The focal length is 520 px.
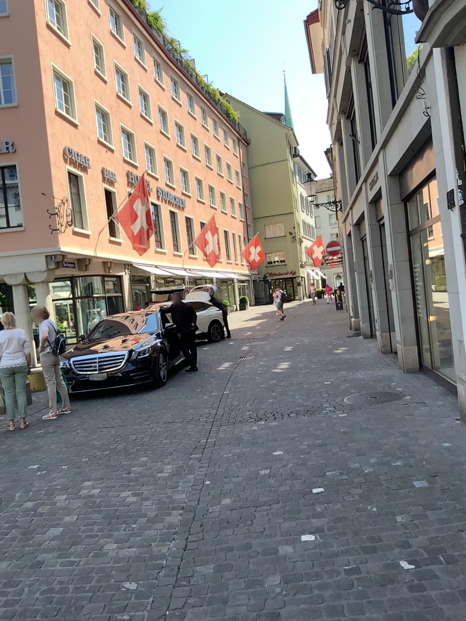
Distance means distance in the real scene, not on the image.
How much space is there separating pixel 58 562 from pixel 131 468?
5.43 feet

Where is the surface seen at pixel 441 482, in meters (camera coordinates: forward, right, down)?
(3.68, 1.47, 1.23)

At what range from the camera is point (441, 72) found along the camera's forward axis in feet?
14.3

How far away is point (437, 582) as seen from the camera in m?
2.46

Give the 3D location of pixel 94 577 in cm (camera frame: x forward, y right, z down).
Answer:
(289, -78, 150)

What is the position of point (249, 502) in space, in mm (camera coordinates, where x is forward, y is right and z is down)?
(3725, 115, 1388)

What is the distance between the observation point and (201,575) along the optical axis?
282cm

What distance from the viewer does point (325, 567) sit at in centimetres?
272

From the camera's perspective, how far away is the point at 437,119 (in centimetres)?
453

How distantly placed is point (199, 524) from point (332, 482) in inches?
42.5

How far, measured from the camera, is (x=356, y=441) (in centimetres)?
481

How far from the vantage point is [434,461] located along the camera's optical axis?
4117 mm

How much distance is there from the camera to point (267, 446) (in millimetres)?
4965

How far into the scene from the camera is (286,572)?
2723mm
